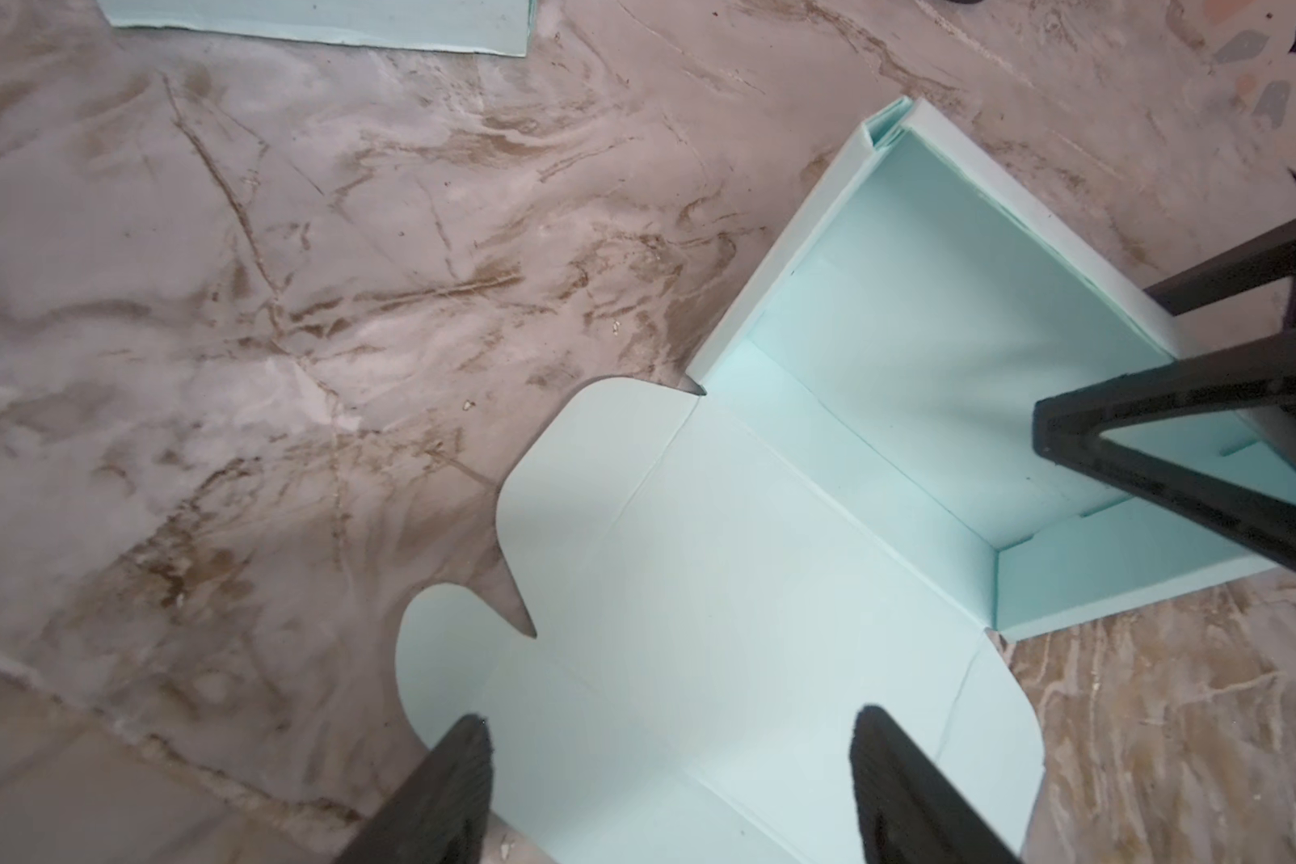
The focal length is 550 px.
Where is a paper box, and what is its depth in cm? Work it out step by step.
Pixel: (743, 598)
Edges: (624, 378), (1043, 748)
Span in pixels = √((1043 − 624)² + (748 − 378)²) = 559 px
Actual span ≈ 21.4 cm
Distance = focal length × actual span ÷ span in pixels = 550 × 21.4 ÷ 559 = 21.1 cm
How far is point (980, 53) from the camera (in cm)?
37.7
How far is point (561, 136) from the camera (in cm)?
24.2
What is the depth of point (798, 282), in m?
0.198
